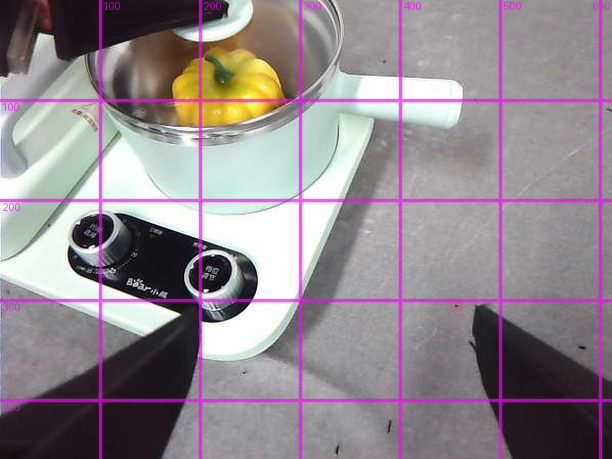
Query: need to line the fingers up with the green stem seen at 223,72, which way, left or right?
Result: left
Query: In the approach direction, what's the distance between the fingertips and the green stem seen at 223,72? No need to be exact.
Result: 234 mm
